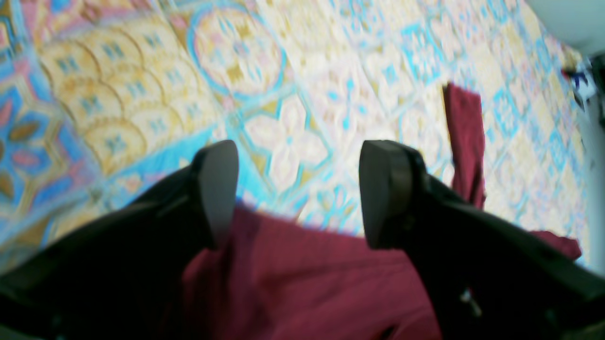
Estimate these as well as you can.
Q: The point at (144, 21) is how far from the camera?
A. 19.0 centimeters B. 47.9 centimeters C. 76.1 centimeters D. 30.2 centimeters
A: A.
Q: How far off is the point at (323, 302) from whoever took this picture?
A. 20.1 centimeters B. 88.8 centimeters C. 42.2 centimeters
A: A.
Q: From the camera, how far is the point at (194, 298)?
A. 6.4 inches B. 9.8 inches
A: A.
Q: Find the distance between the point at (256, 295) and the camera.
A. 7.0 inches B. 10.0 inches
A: A.
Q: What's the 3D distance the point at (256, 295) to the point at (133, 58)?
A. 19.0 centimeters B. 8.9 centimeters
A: A.
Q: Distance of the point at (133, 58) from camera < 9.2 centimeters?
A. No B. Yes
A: A.
